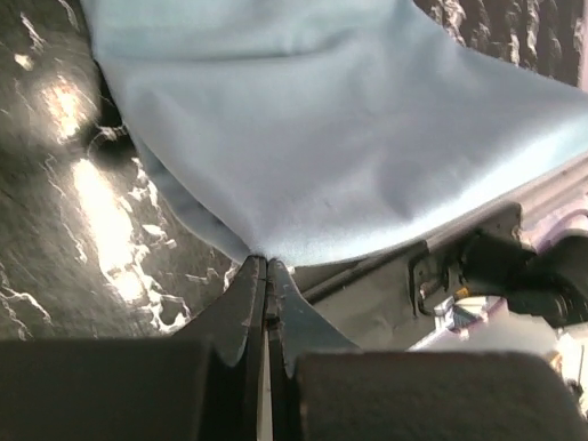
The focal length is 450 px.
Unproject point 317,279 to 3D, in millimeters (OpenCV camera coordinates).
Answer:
(21, 53, 405)

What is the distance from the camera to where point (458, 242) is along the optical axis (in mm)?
502

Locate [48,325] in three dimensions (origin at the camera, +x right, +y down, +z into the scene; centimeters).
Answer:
(-15.4, 6.5, 27.1)

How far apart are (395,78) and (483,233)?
266mm

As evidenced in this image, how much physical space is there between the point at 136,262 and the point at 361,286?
222mm

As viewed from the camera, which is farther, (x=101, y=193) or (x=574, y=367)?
(x=574, y=367)

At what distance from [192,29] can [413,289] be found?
1.109 ft

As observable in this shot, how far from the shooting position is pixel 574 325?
1.366 ft

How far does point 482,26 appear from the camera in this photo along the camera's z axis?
17.73 inches

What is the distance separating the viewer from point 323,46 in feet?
1.028

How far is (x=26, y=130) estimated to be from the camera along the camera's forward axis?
0.239 m

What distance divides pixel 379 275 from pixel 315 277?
78 mm

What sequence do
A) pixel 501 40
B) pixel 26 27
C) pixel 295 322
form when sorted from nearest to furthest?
1. pixel 295 322
2. pixel 26 27
3. pixel 501 40

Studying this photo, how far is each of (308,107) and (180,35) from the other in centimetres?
9.1

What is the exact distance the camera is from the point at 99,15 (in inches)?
9.42

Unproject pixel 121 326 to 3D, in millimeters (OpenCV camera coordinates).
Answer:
(-118, 72, 300)

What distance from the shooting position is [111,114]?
0.264m

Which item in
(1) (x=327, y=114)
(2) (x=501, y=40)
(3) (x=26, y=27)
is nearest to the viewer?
(3) (x=26, y=27)

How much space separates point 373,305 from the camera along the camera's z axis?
1.470ft

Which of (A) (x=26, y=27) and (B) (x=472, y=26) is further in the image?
(B) (x=472, y=26)

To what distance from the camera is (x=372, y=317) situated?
0.452 meters

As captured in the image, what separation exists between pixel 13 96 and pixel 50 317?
0.134m

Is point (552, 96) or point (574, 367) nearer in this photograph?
point (552, 96)
